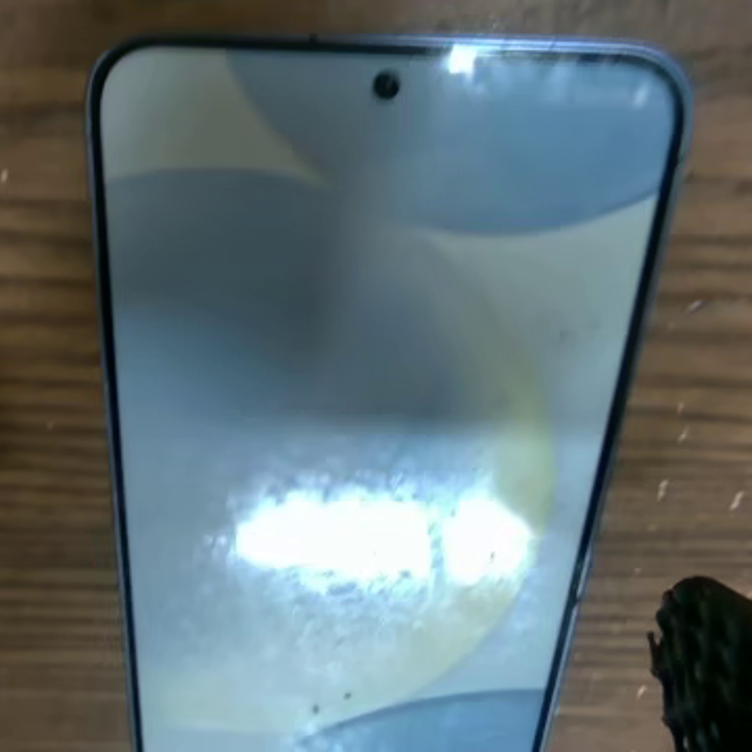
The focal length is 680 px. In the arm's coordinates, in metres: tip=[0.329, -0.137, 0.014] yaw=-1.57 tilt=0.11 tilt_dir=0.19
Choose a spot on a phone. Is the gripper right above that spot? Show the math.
Phone: pixel (383, 199)
Spot straight below the gripper: (291, 530)
Offset right in the image ~ 0.012 m
Offset up in the image ~ 0.055 m
Image right, in the arm's axes = (cos(yaw), sin(yaw)) = (cos(-1.57), sin(-1.57)) = (0.001, -1.000)
Image up, in the arm's axes = (-sin(yaw), cos(yaw)) = (1.000, 0.001)
Move = offset right * image right + offset up * image up = 0.012 * (0.001, -1.000) + 0.055 * (1.000, 0.001) = (0.055, -0.012) m
Goal = tip + move = (0.329, -0.137) + (0.055, -0.012) = (0.384, -0.149) m
Length of the move = sqrt(0.055**2 + (-0.012)**2) = 0.056 m
Lined up (within 0.02 m)? 0.056 >= 0.02, so no
